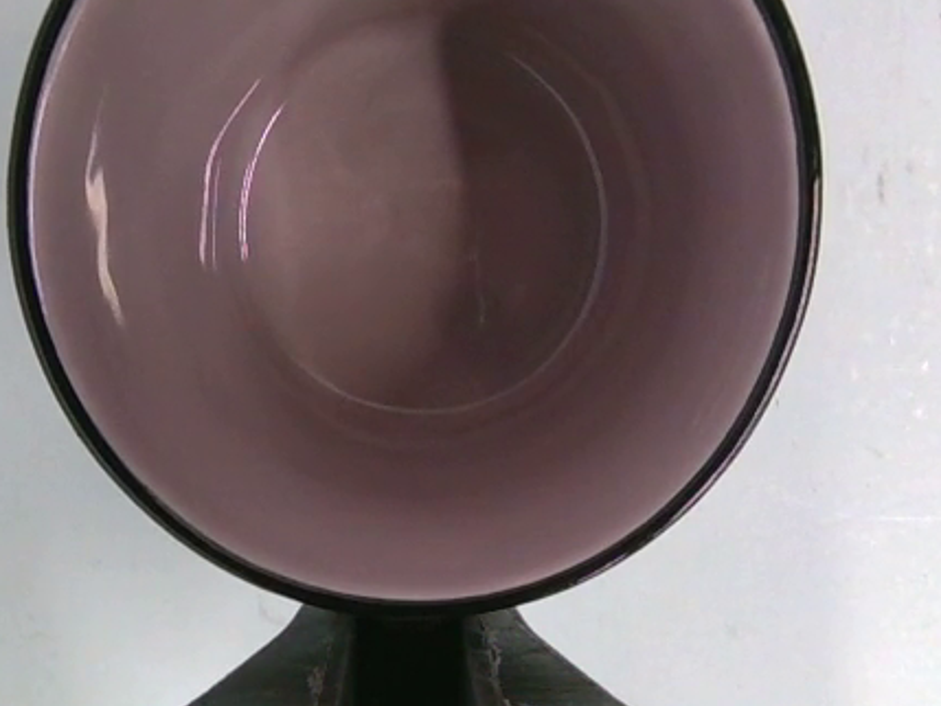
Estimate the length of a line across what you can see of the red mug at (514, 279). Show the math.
Physical size ≈ 9.3 cm
Edges: (18, 279), (810, 279)
Size in the image = 810 − 18 = 792 px
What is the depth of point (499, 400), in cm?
14.8
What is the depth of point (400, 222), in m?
0.146
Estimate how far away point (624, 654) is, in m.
0.204
